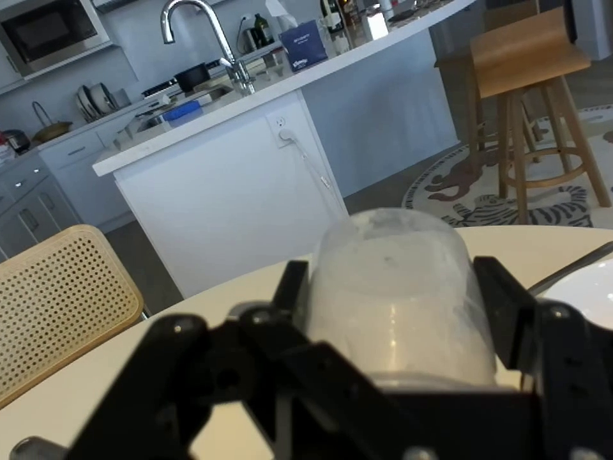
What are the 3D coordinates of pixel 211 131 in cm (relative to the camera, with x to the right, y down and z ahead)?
(-29.8, -30.7, 146.5)

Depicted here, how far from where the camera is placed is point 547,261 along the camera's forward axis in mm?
508

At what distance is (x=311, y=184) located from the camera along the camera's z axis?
5.164 ft

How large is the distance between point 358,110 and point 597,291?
8.675 feet

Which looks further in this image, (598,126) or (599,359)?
(598,126)

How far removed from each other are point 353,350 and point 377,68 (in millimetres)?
2950

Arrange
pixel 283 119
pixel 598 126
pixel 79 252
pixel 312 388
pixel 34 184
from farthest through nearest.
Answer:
1. pixel 34 184
2. pixel 598 126
3. pixel 283 119
4. pixel 79 252
5. pixel 312 388

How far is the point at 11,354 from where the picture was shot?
1.049 metres

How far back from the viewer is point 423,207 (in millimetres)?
2488

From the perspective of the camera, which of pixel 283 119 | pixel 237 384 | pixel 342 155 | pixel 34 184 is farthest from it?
pixel 34 184

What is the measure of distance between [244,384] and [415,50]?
307.3 centimetres

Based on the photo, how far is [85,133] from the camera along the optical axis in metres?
3.915

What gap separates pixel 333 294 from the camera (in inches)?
5.39

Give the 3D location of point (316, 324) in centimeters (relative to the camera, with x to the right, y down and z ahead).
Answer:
(0.3, 2.7, 13.4)

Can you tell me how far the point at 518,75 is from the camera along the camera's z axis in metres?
1.799

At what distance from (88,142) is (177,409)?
4.322 m

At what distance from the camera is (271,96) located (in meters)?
1.460

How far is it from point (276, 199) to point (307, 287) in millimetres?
1422

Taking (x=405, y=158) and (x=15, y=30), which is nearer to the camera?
(x=405, y=158)

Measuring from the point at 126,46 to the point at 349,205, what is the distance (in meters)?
2.593

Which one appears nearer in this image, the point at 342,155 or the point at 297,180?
the point at 297,180

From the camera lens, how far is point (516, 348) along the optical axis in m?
0.138

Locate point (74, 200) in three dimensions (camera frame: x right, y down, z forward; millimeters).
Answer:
(-2011, -257, 4032)
